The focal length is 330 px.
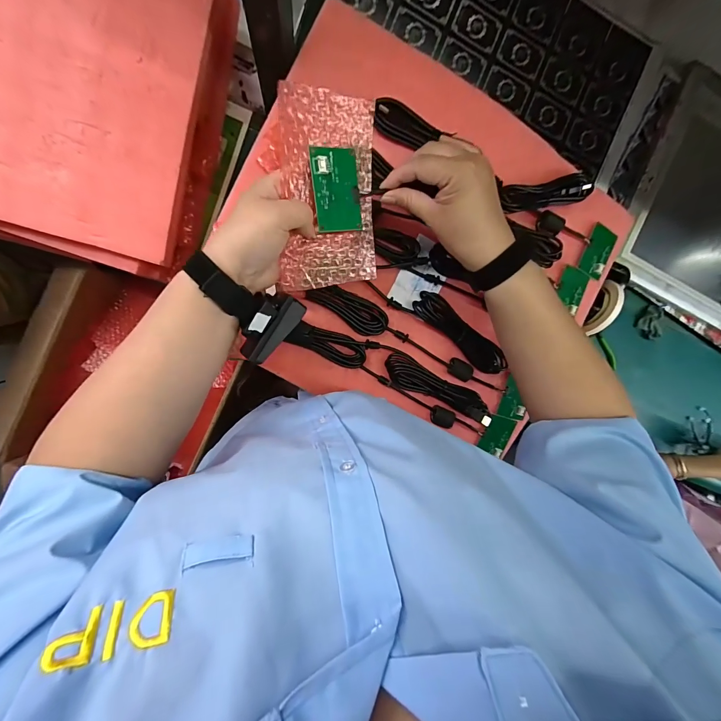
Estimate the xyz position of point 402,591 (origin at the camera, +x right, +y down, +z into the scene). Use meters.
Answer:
(0.023, 0.125, 0.180)

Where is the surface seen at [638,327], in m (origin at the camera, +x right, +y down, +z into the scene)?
(0.604, -0.072, 0.726)

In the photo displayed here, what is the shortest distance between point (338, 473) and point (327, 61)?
0.462 meters

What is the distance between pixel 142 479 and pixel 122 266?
0.334m

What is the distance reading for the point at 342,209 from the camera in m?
0.317

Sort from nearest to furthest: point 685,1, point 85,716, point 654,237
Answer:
1. point 85,716
2. point 685,1
3. point 654,237

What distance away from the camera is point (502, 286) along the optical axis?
1.048ft

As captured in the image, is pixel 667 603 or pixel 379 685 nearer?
pixel 379 685

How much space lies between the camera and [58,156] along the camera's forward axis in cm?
40.2

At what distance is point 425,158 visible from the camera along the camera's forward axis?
285 millimetres

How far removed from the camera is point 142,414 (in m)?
0.265

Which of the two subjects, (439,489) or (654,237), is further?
(654,237)

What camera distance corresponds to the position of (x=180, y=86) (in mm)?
414

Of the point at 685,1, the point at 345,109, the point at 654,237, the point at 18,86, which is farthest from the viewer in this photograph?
the point at 654,237

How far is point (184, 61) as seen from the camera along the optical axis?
16.10 inches

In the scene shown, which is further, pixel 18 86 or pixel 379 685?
pixel 18 86

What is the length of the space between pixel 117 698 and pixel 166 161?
50.7 cm

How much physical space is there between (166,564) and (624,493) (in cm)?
30.7

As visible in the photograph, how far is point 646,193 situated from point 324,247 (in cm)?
69.3

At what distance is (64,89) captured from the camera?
38.9 centimetres

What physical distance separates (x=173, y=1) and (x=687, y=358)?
109.7cm

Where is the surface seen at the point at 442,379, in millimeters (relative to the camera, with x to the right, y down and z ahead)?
(111, 26, 451)

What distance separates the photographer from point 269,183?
279 millimetres
